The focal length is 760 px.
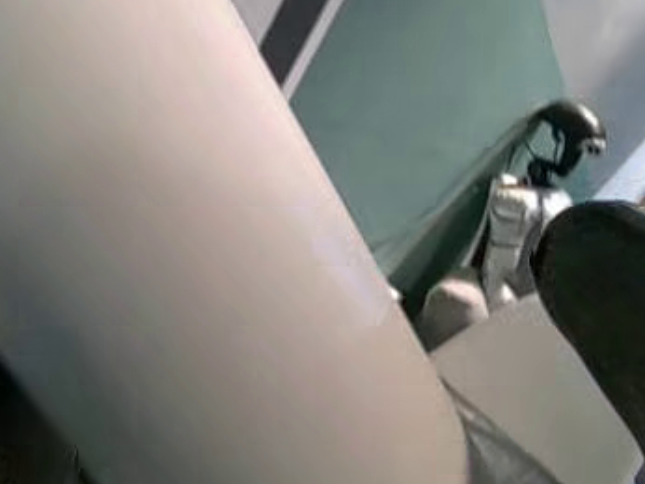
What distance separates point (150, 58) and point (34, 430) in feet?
0.120

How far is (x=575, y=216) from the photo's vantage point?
0.102 m

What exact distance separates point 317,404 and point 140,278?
0.019m

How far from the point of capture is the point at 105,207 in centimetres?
5.8

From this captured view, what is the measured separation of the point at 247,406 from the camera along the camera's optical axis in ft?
0.209

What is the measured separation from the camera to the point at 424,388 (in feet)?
0.264

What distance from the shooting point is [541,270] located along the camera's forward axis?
107 millimetres

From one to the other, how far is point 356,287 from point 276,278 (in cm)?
1.2

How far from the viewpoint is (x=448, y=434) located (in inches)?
3.22

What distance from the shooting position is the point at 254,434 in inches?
2.53

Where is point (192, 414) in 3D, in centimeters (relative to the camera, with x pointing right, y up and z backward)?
(-1.1, -1.4, -6.3)

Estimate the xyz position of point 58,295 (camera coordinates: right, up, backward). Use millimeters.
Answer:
(-21, -4, -60)

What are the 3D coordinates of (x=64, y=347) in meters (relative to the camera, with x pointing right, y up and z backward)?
(-0.021, -0.009, -0.062)

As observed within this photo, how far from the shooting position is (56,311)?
0.061 metres

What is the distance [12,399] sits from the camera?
66 millimetres

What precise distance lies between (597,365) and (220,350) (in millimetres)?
51

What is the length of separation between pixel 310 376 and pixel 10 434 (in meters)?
0.027

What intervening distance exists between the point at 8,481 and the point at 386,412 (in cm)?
3.4
